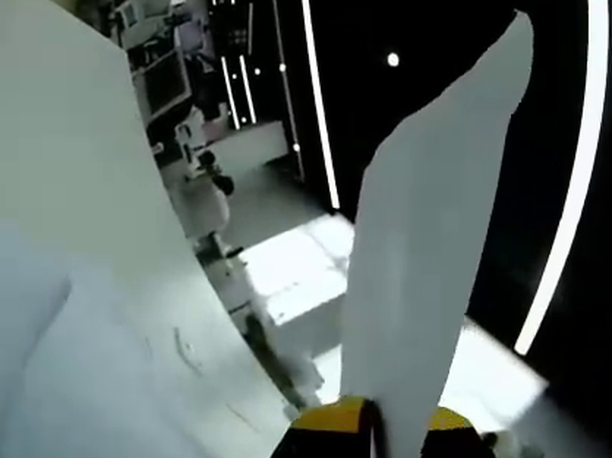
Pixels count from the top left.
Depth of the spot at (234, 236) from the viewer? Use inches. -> 210.8 in
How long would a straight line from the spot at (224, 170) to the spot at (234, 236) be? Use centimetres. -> 136.7 cm
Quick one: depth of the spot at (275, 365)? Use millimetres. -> 2562 mm
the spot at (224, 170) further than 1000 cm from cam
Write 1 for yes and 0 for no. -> 0
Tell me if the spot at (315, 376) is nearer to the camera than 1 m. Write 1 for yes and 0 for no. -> 0
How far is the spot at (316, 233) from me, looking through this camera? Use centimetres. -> 489.8 cm
